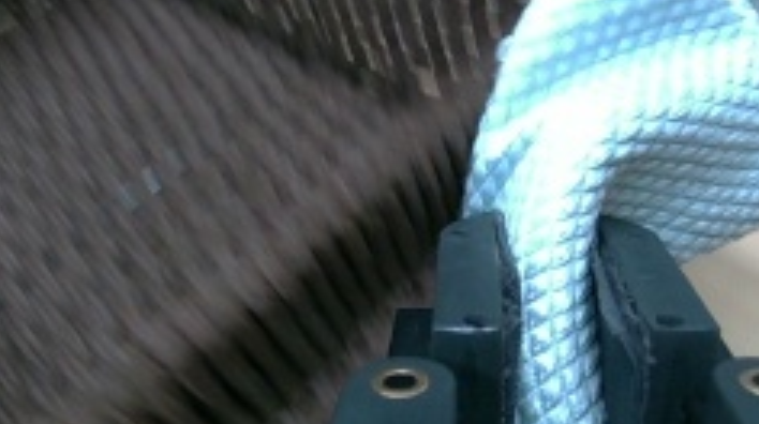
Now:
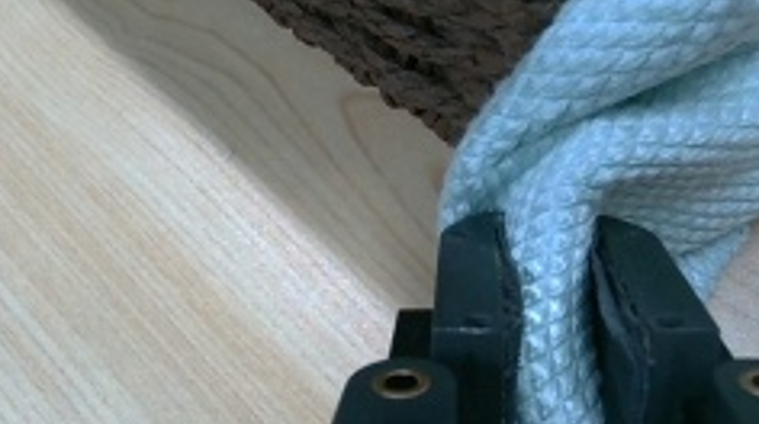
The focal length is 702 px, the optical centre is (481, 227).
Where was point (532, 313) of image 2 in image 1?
moved
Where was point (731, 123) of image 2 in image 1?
moved
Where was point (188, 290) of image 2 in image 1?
out of view
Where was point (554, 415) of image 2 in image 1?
moved
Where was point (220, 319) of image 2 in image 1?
out of view
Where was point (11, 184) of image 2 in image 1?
out of view
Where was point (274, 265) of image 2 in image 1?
out of view
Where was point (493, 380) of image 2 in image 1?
on the gripper
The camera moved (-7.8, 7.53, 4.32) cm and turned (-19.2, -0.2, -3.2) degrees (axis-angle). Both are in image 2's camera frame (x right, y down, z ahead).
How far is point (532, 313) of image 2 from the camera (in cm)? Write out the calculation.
In image 1: it moved, so can't triangulate
Depth ≈ 8.6 cm
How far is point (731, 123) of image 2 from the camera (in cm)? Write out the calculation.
In image 1: it moved, so can't triangulate
Depth ≈ 9.1 cm
